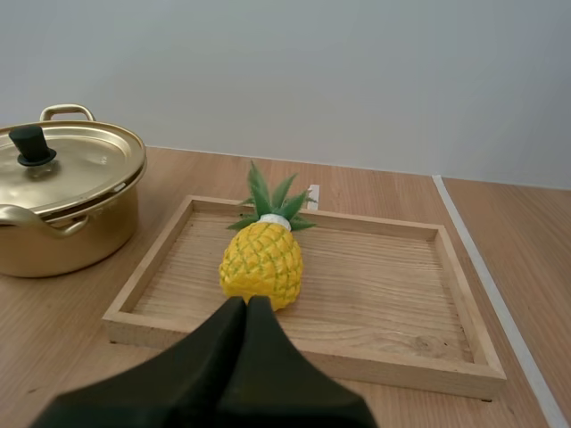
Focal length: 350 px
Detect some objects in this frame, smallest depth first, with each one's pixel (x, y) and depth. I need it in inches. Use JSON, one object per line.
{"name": "yellow toy pineapple", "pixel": [264, 258], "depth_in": 8.9}
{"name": "gold cooking pot", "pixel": [69, 178], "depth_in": 10.8}
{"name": "wooden tray", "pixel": [380, 300], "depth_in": 10.9}

